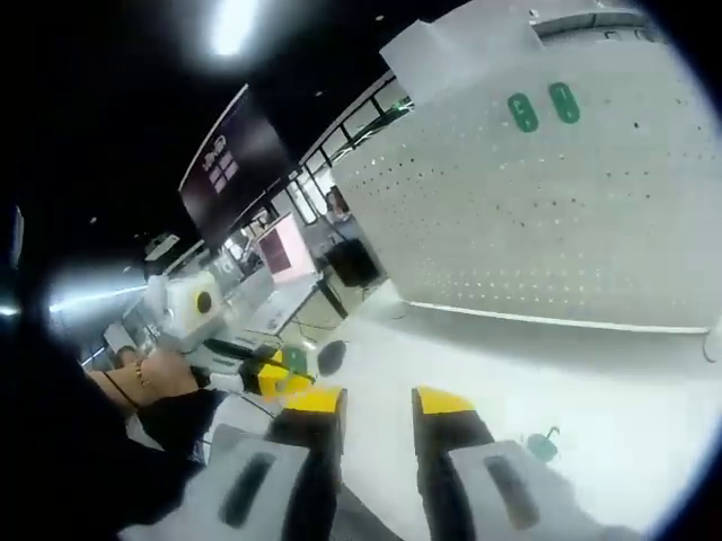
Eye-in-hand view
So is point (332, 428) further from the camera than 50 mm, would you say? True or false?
True
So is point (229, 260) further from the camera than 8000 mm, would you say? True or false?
False
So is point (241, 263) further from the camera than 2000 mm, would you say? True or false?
True
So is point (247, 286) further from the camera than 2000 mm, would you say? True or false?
True
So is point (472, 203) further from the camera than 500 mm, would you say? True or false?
False
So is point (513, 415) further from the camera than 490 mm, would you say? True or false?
False
